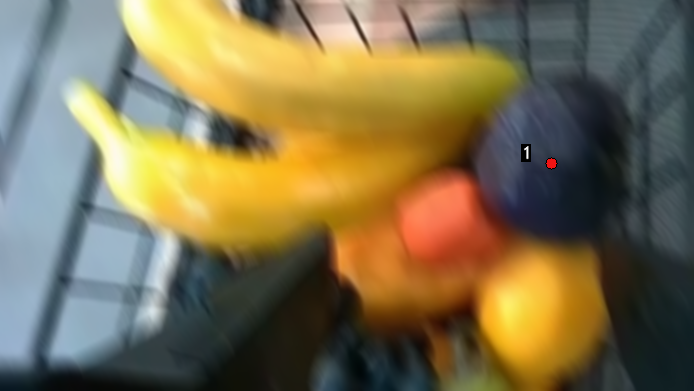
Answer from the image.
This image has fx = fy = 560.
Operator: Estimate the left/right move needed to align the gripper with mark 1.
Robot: 3.0 centimetres right.
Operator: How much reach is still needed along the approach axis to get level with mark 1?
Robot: 7.7 centimetres.
